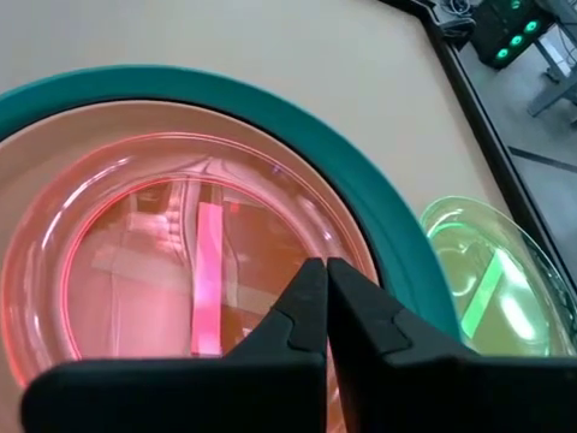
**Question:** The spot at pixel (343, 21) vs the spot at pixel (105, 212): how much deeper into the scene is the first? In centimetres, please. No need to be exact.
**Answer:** It's 26 cm farther away.

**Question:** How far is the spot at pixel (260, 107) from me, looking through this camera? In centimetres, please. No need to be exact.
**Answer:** It's 23 cm away.

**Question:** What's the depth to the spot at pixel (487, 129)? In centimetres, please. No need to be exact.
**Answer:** Estimated at 42 cm.

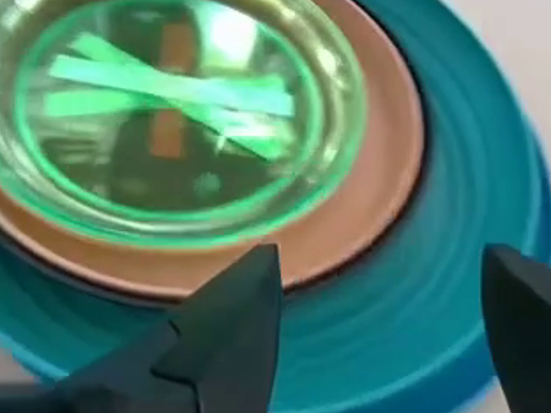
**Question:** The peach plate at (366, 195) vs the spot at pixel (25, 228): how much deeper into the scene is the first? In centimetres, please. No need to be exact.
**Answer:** It's 3 cm farther away.

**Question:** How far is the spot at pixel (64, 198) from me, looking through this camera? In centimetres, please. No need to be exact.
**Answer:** It's 20 cm away.

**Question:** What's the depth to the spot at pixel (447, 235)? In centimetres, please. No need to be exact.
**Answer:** Estimated at 23 cm.

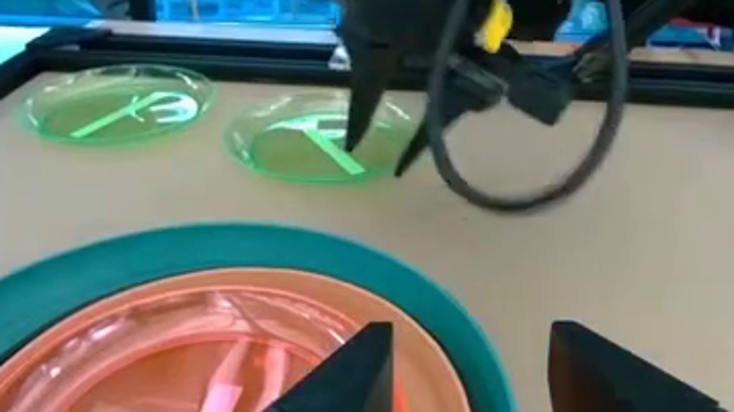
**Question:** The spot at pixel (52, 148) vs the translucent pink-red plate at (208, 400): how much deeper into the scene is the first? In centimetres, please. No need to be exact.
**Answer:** It's 24 cm farther away.

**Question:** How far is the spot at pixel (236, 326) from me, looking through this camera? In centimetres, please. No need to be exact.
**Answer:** It's 29 cm away.

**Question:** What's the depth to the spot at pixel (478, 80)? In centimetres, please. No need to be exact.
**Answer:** Estimated at 37 cm.

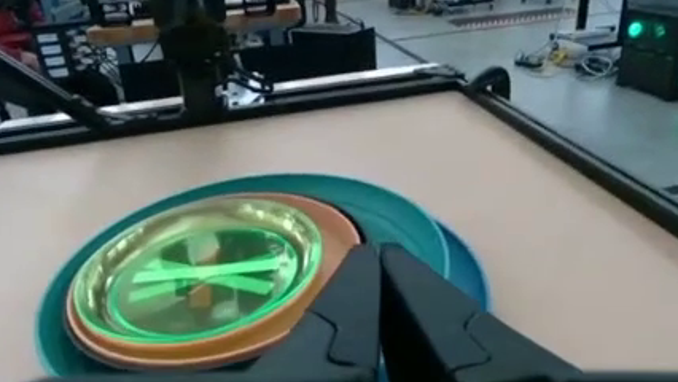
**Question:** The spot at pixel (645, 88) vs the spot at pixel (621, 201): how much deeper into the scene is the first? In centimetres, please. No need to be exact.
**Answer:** It's 267 cm farther away.

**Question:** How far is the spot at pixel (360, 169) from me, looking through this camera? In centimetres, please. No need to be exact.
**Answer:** It's 54 cm away.

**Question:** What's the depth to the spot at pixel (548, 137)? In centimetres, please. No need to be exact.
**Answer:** Estimated at 54 cm.

